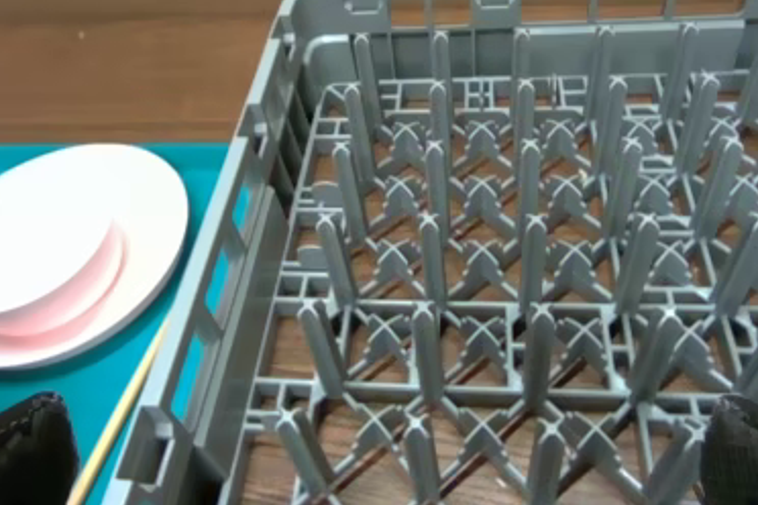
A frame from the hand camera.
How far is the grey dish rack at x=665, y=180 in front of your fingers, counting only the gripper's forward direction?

roughly 31.9 cm

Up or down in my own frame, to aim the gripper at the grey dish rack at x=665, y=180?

down

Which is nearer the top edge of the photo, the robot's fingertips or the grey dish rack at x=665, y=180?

the grey dish rack at x=665, y=180

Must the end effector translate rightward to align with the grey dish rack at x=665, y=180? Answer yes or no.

yes

